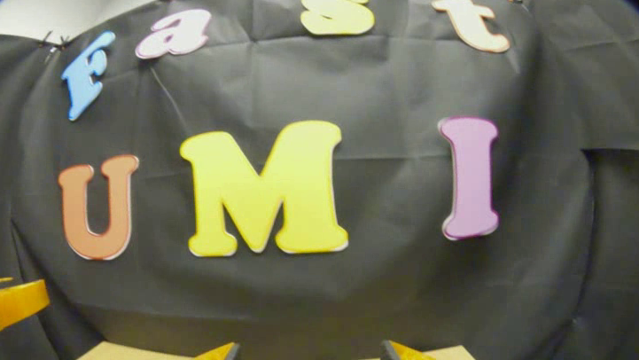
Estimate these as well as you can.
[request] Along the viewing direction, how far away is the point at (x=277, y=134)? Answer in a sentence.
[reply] The picture puts the point at (x=277, y=134) at a depth of 59.4 centimeters.
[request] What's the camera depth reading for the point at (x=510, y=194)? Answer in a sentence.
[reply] The camera is separated from the point at (x=510, y=194) by 56.6 centimeters.
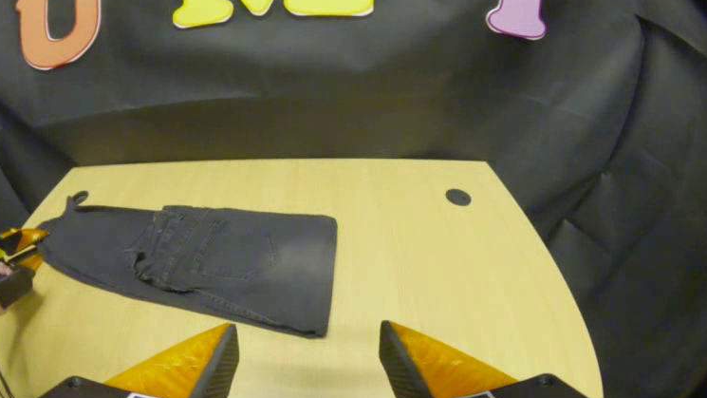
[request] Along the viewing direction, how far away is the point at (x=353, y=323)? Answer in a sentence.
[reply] The picture puts the point at (x=353, y=323) at a depth of 35.3 centimeters.
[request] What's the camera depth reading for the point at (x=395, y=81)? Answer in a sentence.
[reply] The camera is separated from the point at (x=395, y=81) by 51.8 centimeters.
